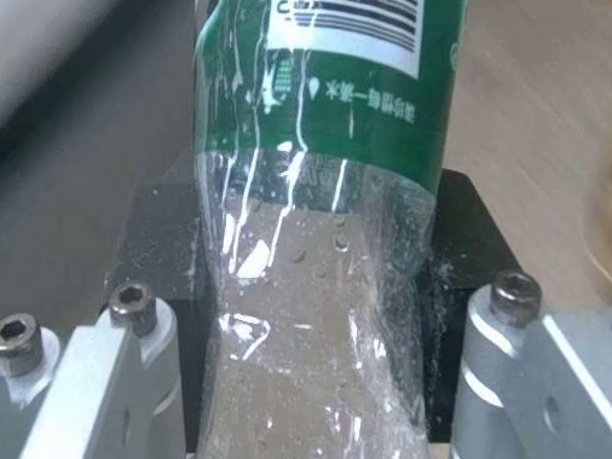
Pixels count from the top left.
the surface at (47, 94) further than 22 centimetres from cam Yes
